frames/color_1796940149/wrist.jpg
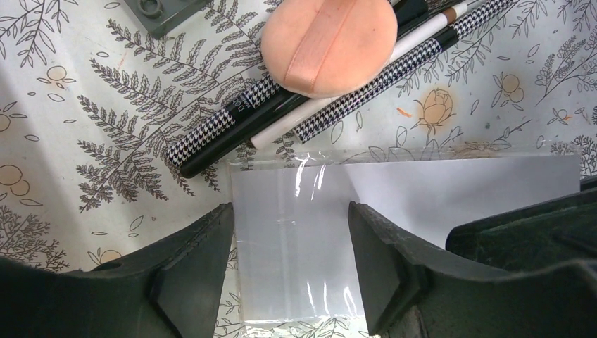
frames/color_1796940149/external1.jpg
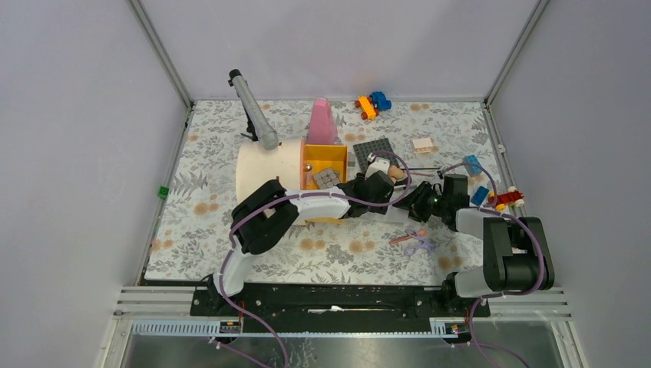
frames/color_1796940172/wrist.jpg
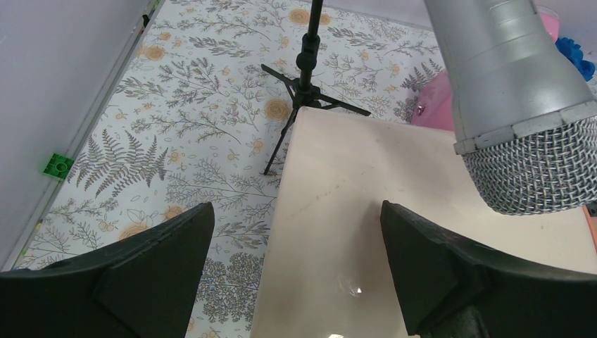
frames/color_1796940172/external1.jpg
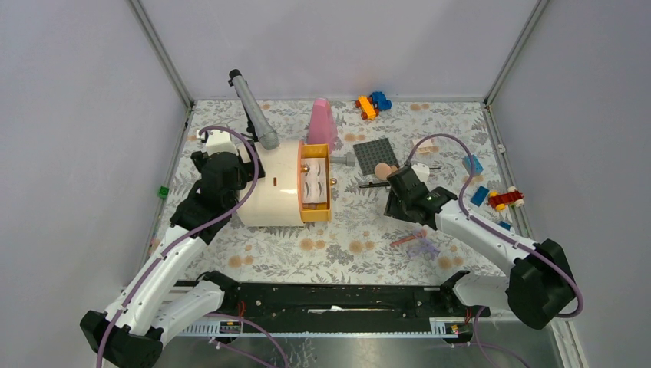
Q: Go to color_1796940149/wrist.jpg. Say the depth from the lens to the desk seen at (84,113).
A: Close to 14.1 centimeters.
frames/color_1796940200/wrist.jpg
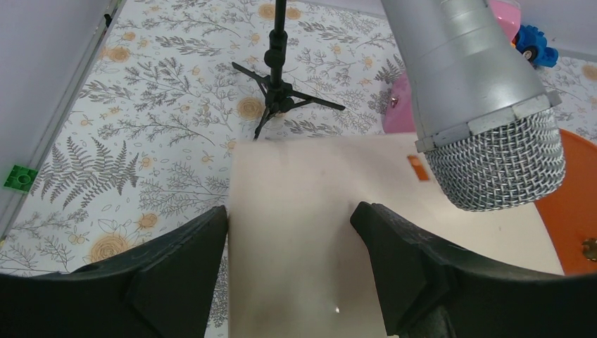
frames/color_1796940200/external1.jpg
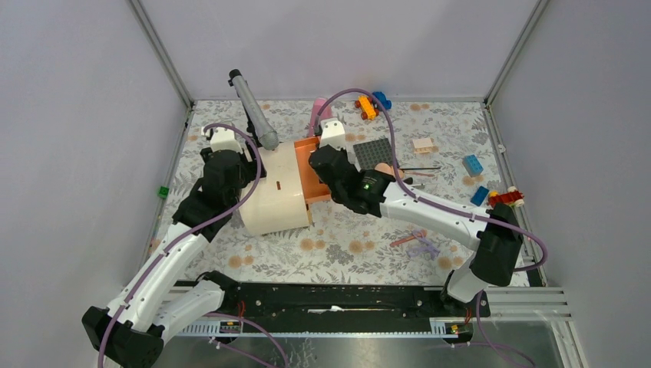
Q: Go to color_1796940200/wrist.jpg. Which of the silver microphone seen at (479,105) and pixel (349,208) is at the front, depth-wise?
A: The nearer one is the silver microphone seen at (479,105).
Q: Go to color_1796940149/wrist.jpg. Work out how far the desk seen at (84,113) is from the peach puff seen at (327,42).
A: My estimate is 11.6 centimeters.
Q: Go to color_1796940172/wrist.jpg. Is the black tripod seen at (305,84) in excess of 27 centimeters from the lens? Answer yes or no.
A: yes
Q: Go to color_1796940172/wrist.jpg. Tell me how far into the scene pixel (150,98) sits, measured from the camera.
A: The depth is 45.3 centimeters.
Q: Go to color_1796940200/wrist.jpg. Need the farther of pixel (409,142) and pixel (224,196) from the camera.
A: It's pixel (224,196).
